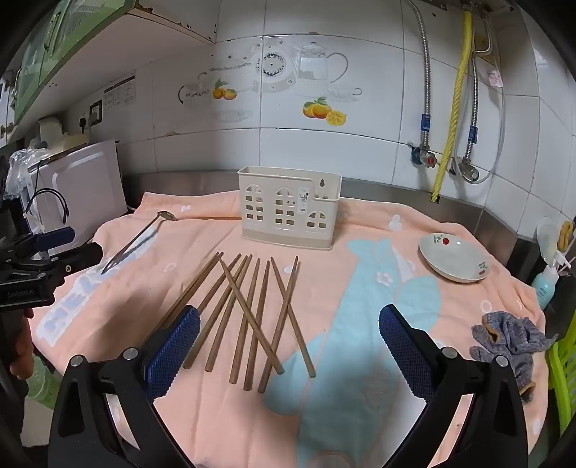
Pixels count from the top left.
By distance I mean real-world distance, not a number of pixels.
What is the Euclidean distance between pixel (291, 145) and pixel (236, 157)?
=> 14.2 cm
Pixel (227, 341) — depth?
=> 25.2 cm
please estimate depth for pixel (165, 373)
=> 6.5 cm
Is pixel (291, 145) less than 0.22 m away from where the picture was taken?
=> nope
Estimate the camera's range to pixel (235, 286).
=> 33.3 cm
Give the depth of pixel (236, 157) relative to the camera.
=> 51.7 cm
